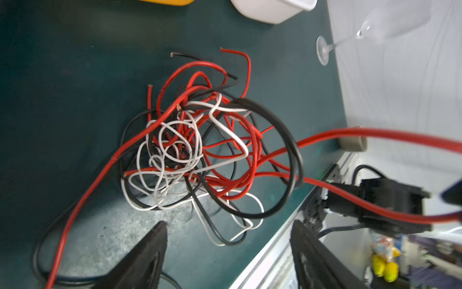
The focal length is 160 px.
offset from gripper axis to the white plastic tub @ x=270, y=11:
6.5cm to the right, 13.6cm up
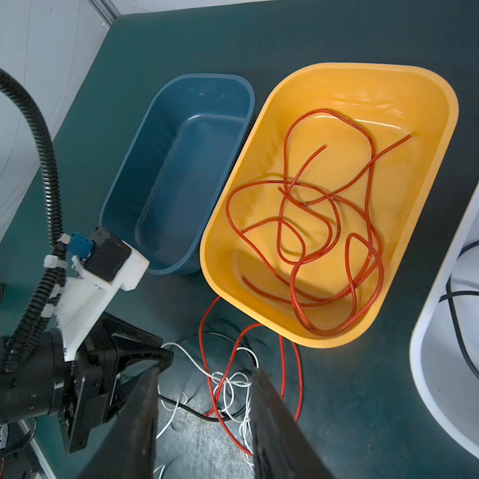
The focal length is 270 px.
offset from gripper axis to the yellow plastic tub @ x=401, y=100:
19.2cm to the right, 7.6cm up
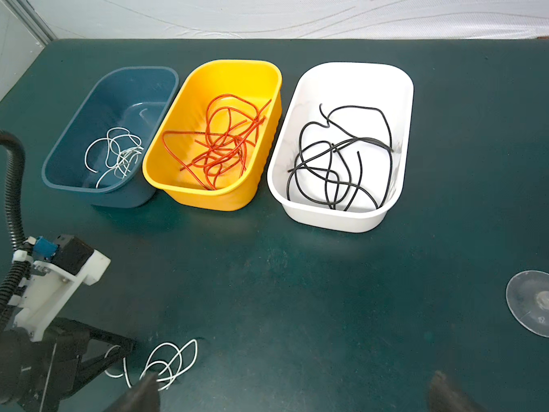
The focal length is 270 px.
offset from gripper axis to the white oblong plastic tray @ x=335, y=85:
7.2cm to the right, 9.0cm up
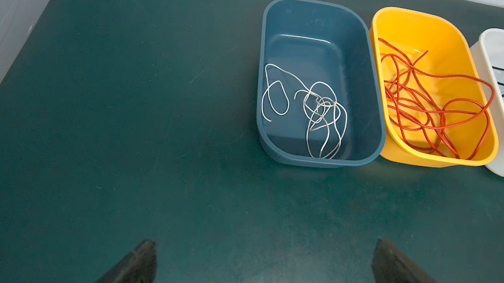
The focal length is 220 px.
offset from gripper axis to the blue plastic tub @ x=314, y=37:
9.5cm to the right, 4.8cm up
